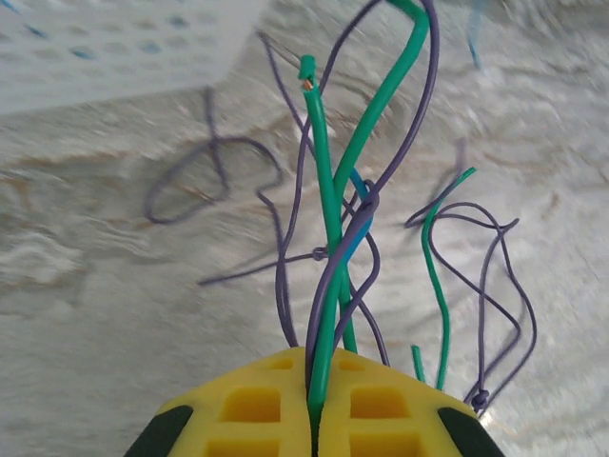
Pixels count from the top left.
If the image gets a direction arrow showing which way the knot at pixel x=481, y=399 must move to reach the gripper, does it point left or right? left
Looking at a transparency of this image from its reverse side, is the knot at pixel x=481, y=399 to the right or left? left
